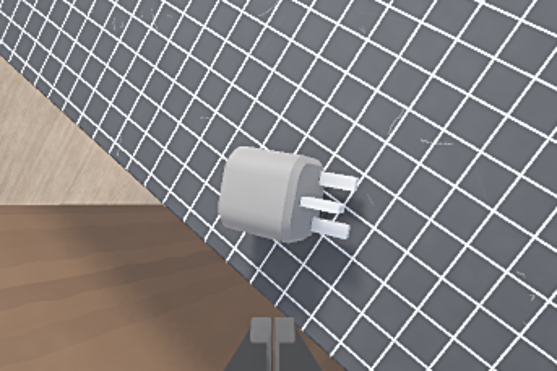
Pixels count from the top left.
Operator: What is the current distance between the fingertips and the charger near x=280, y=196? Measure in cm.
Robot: 7.1 centimetres.
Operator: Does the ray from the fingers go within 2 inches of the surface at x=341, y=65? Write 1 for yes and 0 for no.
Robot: 0
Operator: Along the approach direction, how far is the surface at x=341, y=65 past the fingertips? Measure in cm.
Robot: 12.4 centimetres.
